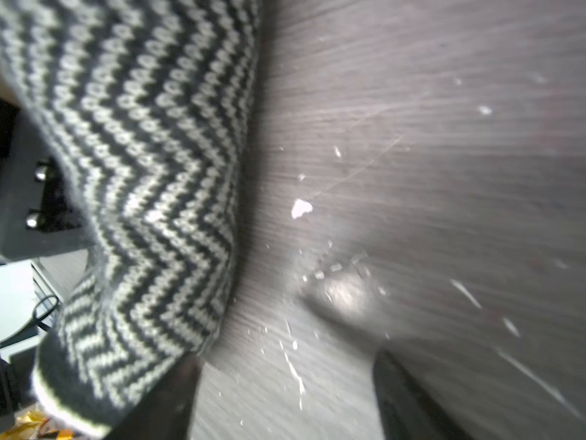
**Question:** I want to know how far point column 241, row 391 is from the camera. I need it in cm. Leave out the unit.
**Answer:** 15.6

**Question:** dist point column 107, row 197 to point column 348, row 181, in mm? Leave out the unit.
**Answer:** 86

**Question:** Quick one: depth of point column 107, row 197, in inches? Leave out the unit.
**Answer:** 3.4

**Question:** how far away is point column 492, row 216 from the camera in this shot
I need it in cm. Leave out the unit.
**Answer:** 6.9

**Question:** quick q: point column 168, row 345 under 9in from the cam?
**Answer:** yes

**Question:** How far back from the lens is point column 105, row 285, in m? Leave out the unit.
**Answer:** 0.104

